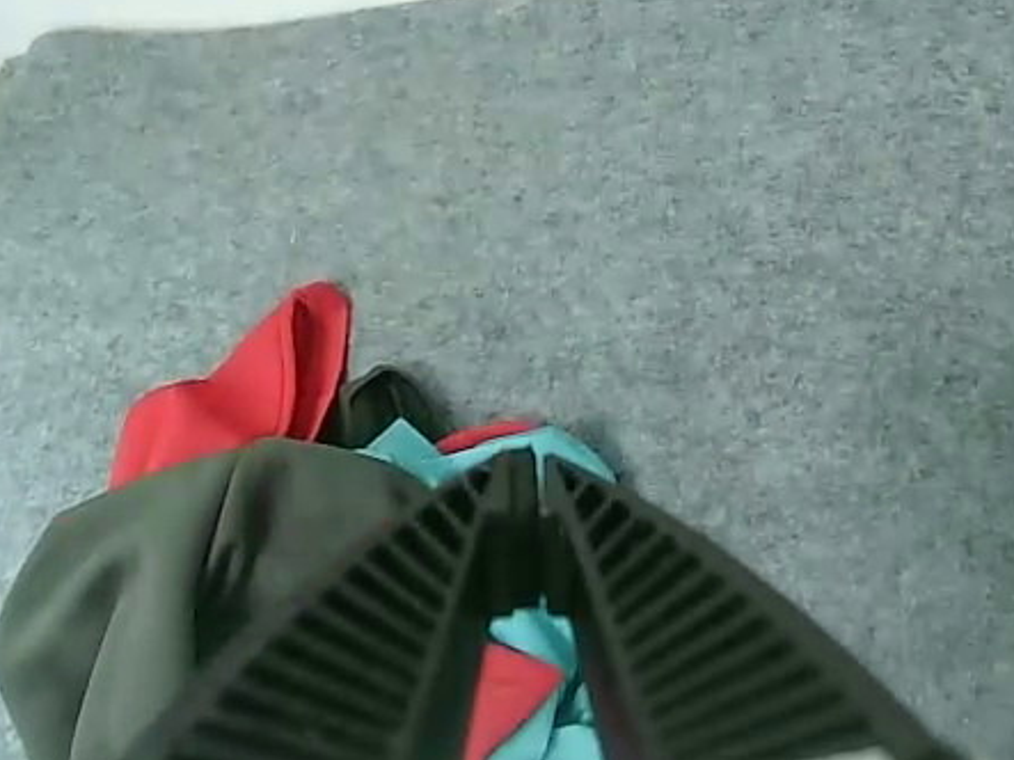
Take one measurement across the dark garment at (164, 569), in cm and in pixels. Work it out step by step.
Actual size ≈ 12.8 cm
Edges: (7, 708), (308, 444)
Size in pixels = √((308 - 7)² + (708 - 444)²) = 400 px
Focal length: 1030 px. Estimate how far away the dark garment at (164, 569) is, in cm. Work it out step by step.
Distance from the camera = focal length · actual size / size in pixels = 1030 · 12.8 / 400 = 33.0 cm
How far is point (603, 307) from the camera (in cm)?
42.2
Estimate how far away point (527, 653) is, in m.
0.325
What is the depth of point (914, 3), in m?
0.455
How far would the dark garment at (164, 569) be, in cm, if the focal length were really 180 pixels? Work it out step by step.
Distance from the camera = focal length · actual size / size in pixels = 180 · 12.8 / 400 = 5.8 cm
